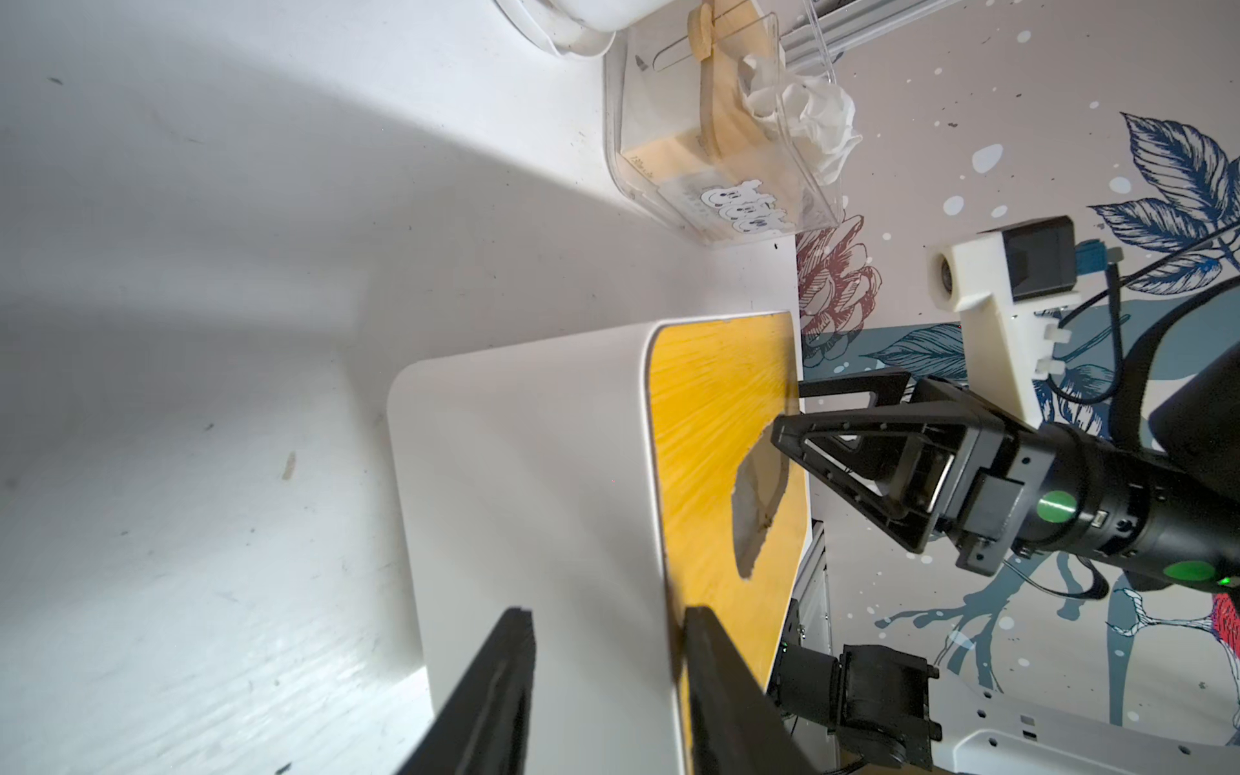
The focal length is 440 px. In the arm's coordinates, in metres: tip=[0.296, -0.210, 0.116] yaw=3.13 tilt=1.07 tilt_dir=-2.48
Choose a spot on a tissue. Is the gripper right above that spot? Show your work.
Tissue: pixel (820, 108)
Going straight down, the gripper lands at: (613, 625)
Gap right in the picture ≈ 0.160 m
Gap up in the picture ≈ 0.199 m
Picture right, in the arm's axes = (cos(yaw), sin(yaw)) = (cos(3.13), sin(3.13)) = (-1.000, 0.012)
Picture up, in the arm's axes = (-sin(yaw), cos(yaw)) = (-0.012, -1.000)
Move = gap right × picture right + gap up × picture up = 0.160 × (-1.000, 0.012) + 0.199 × (-0.012, -1.000) = (-0.162, -0.197) m
Goal = tip + move = (0.296, -0.210) + (-0.162, -0.197) = (0.134, -0.407) m
Length of the move = √((-0.162)² + (-0.197)²) = 0.255 m
Lined up (within 0.02 m)? 0.255 ≥ 0.02, so no
